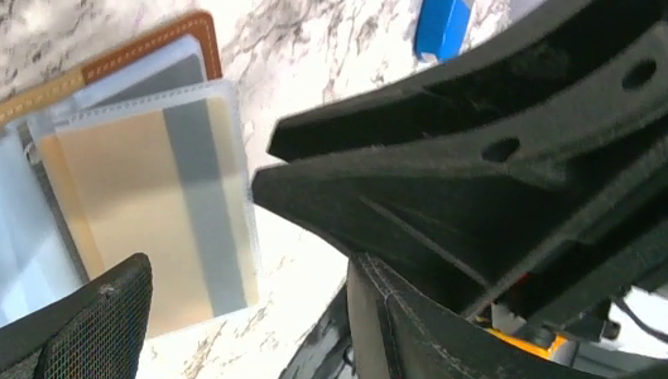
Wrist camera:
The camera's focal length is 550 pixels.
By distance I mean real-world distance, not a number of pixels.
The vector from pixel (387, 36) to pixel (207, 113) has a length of 0.211 m.
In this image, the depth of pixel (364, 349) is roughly 0.135 m.
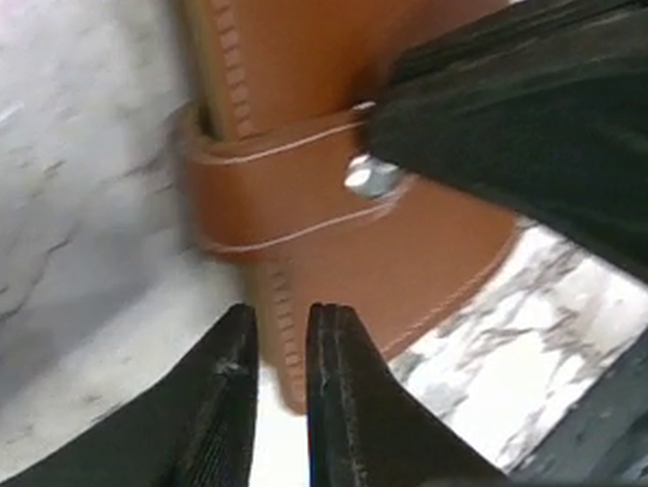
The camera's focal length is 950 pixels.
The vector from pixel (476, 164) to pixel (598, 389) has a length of 0.193 m.
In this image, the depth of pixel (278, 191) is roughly 0.155 m.
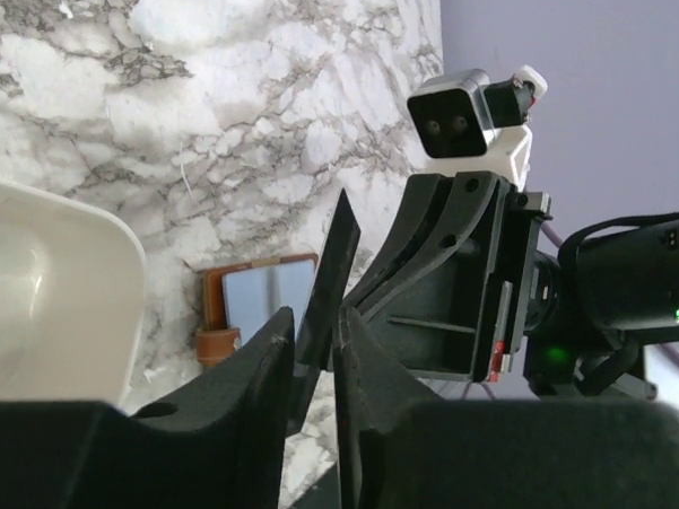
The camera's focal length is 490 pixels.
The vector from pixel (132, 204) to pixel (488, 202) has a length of 0.217 m.
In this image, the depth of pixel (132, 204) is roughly 0.310 m.
